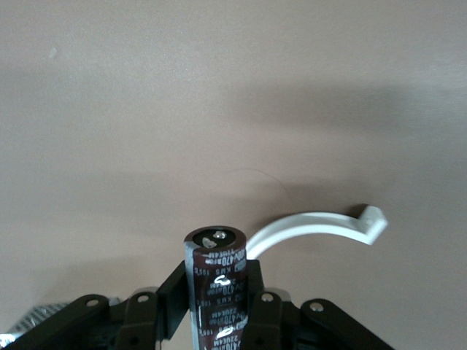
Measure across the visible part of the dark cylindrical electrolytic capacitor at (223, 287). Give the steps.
True span: about 2.6 cm
Opposite edges: (189, 288), (246, 287)
Span in the image = sqrt((246 - 189)^2 + (288 - 287)^2) = 57 px
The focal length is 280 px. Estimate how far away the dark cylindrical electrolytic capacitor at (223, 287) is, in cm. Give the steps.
Distance from the camera = focal length * true span / span in the image = 280 * 2.6 / 57 = 12.8 cm
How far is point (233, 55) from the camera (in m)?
0.224
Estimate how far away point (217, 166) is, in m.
0.252
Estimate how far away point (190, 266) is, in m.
0.128
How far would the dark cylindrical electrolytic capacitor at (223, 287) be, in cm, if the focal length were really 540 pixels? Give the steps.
Distance from the camera = focal length * true span / span in the image = 540 * 2.6 / 57 = 24.6 cm
